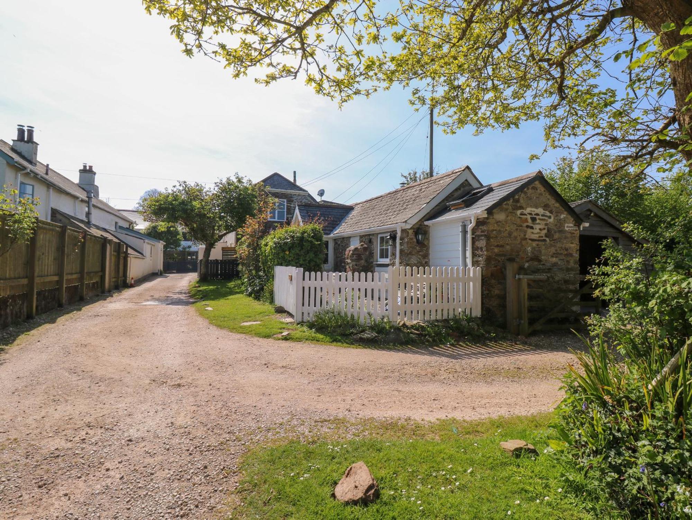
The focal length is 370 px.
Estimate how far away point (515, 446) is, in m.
3.365
